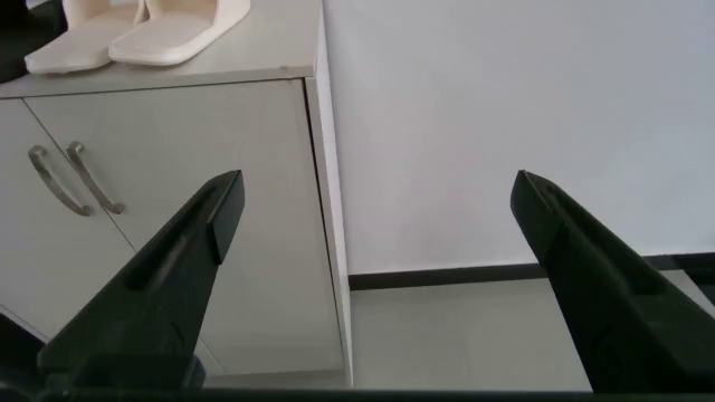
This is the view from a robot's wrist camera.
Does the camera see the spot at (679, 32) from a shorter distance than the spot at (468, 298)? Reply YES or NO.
YES
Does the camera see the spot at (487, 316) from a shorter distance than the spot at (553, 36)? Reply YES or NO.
NO
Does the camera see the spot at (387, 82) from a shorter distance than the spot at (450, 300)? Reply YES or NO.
YES
